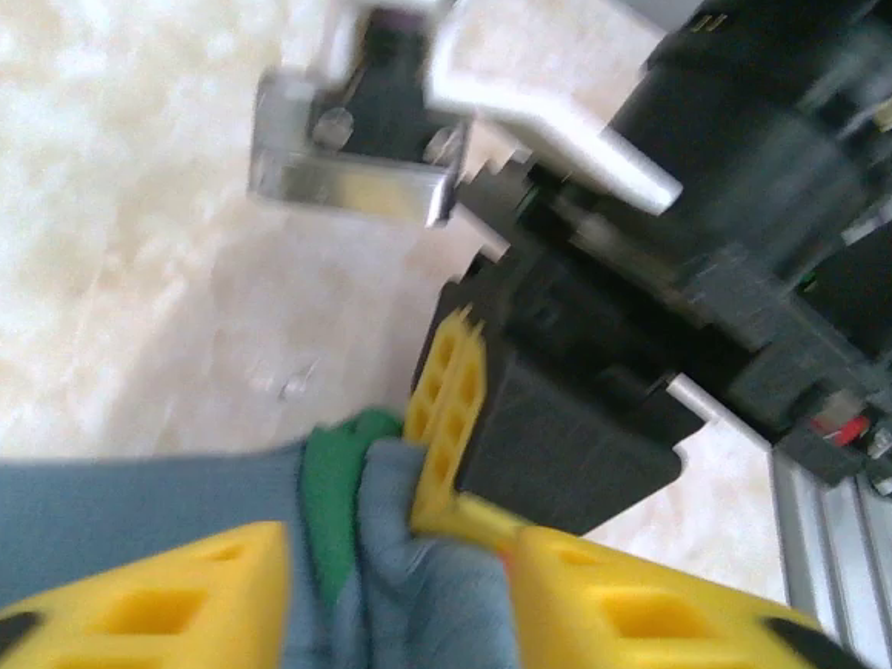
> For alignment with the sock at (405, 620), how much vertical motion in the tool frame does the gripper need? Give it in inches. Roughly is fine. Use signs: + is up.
-2
